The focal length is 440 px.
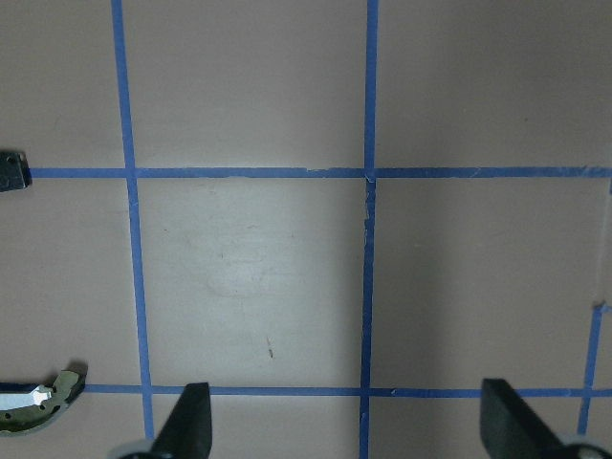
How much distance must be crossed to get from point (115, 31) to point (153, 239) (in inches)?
8.03

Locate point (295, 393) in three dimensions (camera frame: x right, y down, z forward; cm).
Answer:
(-1.7, 18.2, 48.7)

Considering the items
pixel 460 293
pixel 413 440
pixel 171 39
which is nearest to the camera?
pixel 171 39

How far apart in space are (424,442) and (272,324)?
8.60 inches

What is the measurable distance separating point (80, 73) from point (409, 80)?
12.49 inches

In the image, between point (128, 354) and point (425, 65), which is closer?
point (425, 65)

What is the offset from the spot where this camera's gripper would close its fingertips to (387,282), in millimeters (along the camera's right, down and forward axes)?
(69, -2, 301)

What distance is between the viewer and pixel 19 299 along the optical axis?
0.473 meters

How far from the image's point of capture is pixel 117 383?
49.0cm

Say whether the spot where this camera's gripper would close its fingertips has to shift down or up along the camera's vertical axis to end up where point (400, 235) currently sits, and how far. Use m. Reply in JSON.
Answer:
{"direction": "up", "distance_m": 0.051}

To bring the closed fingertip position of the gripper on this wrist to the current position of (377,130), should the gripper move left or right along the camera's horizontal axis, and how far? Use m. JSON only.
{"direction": "right", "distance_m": 0.054}

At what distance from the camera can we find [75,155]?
0.442 m

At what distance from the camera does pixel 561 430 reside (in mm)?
490

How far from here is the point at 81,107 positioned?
43.3 centimetres

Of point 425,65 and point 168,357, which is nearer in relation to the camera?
point 425,65

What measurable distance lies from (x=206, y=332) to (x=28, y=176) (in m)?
0.241

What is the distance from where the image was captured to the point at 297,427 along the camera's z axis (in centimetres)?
49.5

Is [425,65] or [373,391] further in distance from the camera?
[373,391]

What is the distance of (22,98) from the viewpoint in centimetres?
43.3

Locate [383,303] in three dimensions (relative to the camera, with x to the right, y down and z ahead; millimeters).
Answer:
(78, 79, 466)

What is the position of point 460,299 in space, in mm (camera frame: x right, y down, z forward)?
(157, 74, 463)

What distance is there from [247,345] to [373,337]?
0.136 m

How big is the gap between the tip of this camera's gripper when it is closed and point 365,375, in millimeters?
340

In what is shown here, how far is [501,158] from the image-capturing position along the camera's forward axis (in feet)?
1.427

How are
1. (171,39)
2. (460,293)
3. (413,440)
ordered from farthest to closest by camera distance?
(413,440) > (460,293) > (171,39)

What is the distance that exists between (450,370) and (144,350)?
13.10 inches

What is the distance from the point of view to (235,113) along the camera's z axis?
43.1cm
